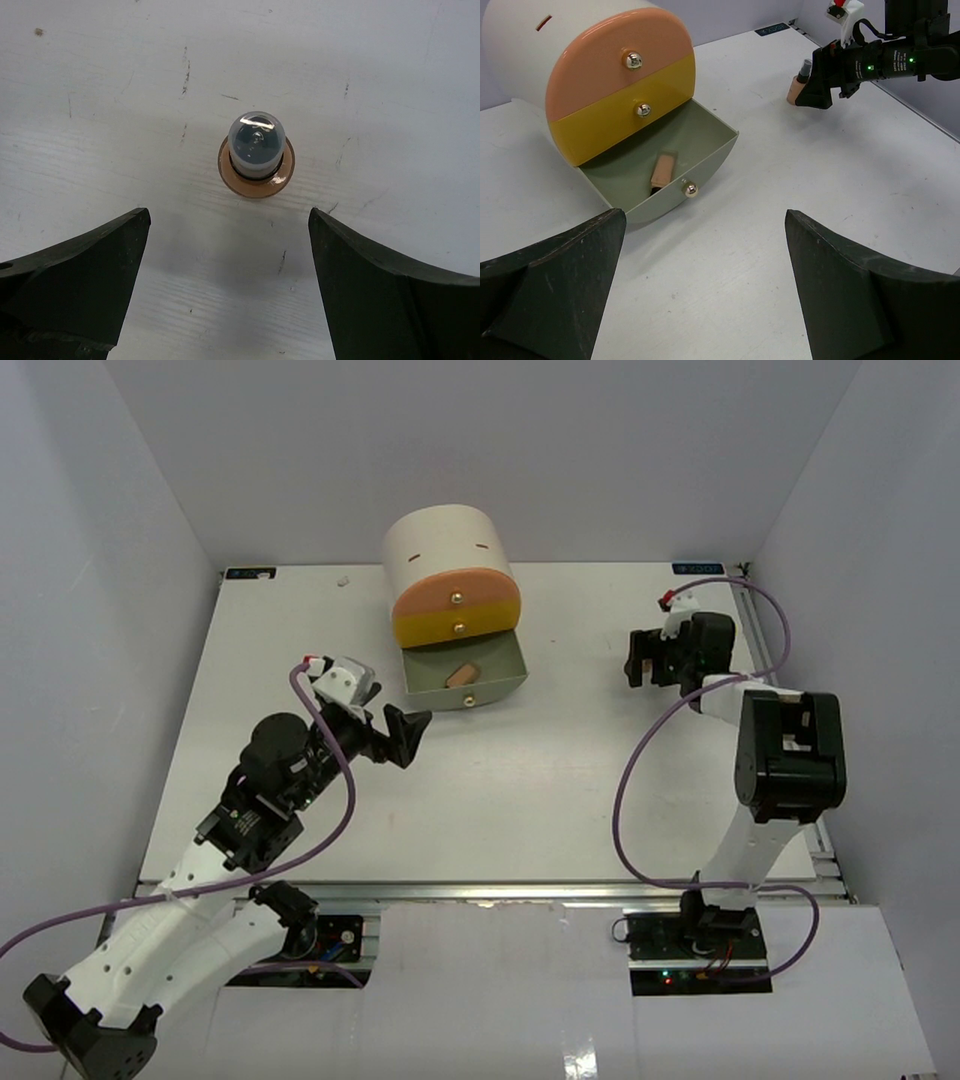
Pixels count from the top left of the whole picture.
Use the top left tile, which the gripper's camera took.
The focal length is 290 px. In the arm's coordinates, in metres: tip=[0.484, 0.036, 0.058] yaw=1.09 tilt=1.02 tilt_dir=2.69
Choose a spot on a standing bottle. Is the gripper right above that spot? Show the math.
Standing bottle: at (256, 157)
Where the gripper would land: (233, 218)
Gap right in the image ≈ 0.014 m
Gap up in the image ≈ 0.020 m
Image right, in the arm's axes = (cos(yaw), sin(yaw)) = (cos(1.09), sin(1.09)) = (0.462, 0.887)
Image up, in the arm's axes = (-sin(yaw), cos(yaw)) = (-0.887, 0.462)
Move = gap right · image right + gap up · image up = 0.014 · (0.462, 0.887) + 0.020 · (-0.887, 0.462) = (-0.011, 0.022) m
Goal = tip + move = (0.484, 0.036) + (-0.011, 0.022) = (0.473, 0.058) m
Length of the move = √((-0.011)² + 0.022²) = 0.025 m
Lined up (within 0.02 m)? 0.025 ≥ 0.02, so no
